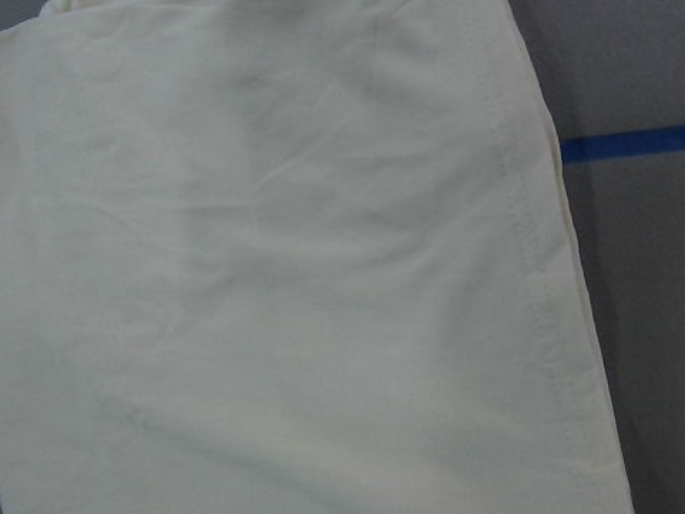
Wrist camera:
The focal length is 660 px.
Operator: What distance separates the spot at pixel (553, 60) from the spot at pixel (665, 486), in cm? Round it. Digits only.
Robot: 18
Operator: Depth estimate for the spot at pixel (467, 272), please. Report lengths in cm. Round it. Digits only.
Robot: 27
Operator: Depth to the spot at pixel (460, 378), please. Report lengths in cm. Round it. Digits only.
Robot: 27
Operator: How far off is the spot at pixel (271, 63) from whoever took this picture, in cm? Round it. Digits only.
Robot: 31
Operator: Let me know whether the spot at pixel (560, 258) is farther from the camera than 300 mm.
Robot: no
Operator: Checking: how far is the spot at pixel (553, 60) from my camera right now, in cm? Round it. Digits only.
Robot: 27
